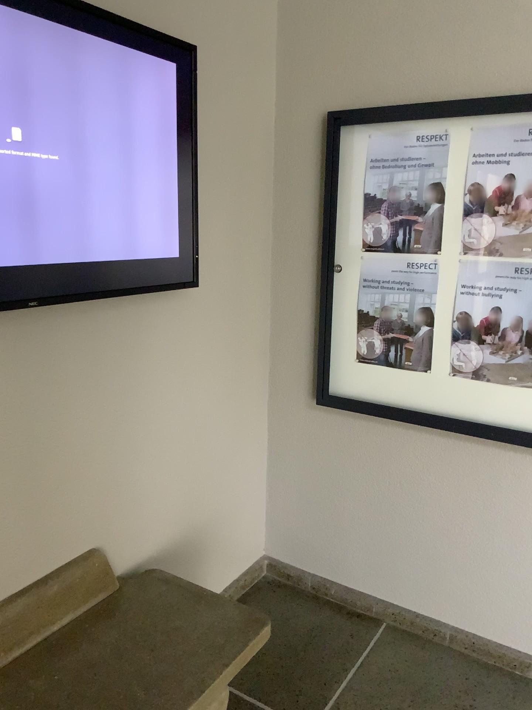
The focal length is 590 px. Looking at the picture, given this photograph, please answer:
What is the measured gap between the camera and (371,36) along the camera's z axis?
209 centimetres

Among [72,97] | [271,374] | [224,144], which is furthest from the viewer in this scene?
[271,374]

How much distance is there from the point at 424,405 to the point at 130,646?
1297 millimetres

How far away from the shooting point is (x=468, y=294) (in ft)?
6.76

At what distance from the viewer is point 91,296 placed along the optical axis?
1628 mm

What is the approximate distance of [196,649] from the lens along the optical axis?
160 centimetres

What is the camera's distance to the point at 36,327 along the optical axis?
1552mm

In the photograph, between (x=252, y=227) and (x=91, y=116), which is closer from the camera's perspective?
(x=91, y=116)

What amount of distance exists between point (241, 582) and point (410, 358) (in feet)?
4.17

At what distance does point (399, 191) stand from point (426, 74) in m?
0.39

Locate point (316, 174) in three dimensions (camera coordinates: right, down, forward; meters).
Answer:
(0.20, -0.67, 2.29)

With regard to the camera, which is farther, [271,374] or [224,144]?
[271,374]

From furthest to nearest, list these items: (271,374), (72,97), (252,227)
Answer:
(271,374), (252,227), (72,97)

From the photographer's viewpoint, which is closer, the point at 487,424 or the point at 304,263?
the point at 487,424

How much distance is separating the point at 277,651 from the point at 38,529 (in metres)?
1.08

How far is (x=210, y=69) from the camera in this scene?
1.98m

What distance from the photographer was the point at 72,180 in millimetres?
1490

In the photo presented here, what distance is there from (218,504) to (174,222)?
1189mm

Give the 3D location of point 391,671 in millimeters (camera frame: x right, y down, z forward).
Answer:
(457, 1175, 2139)

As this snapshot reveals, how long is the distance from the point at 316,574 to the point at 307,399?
2.60ft

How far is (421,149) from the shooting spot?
2053 millimetres

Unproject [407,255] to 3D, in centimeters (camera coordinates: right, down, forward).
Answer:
(52, -34, 215)

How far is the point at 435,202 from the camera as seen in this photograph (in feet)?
6.77
